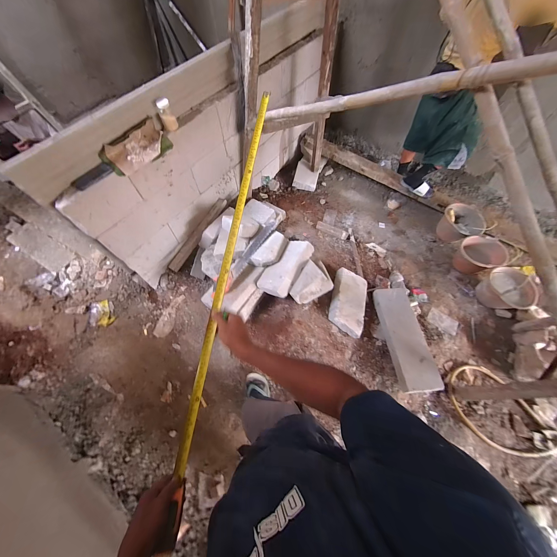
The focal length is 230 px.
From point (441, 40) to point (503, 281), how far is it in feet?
4.741

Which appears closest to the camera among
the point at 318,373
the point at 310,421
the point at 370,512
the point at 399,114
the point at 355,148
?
the point at 370,512

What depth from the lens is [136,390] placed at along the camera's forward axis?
1318 mm

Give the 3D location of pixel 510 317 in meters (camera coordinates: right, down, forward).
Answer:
(1.542, 0.257, 1.558)

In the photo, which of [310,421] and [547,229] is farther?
[547,229]

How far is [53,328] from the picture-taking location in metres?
1.482

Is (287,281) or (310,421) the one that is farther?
(287,281)

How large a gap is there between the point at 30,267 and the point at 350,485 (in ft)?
8.017

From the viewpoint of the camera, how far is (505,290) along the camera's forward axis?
1.410 m

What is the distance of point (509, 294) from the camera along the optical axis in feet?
4.518

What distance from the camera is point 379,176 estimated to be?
6.236ft

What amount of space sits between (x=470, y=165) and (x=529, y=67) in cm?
163.1

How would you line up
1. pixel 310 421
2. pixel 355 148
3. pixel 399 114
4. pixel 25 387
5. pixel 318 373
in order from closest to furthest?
1. pixel 318 373
2. pixel 310 421
3. pixel 25 387
4. pixel 399 114
5. pixel 355 148

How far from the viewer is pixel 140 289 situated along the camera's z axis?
5.366ft

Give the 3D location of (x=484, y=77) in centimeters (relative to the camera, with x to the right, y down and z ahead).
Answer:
(57.2, -55.7, 65.1)

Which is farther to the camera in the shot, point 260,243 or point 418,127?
point 418,127

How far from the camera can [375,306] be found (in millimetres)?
1494

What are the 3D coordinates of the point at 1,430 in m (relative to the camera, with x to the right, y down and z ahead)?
(-1.205, 0.663, 1.021)

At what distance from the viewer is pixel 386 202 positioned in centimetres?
199.2

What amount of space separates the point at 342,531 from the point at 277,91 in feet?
6.504

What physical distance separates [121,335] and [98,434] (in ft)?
1.702

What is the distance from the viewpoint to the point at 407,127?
1833 millimetres

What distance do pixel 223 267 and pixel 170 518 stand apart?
0.497 m
